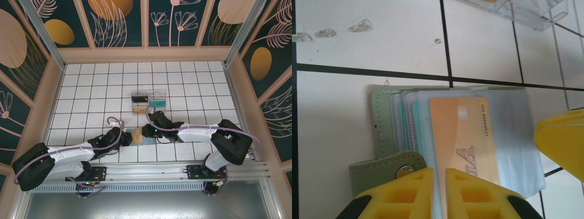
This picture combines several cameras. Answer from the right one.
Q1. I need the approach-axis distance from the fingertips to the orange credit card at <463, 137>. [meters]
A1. roughly 0.036m

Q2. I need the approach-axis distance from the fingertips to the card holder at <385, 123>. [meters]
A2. roughly 0.023m

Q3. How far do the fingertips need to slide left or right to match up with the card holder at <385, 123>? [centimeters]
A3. 3.2cm left

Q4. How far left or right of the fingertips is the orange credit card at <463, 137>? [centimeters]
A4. 1.7cm right

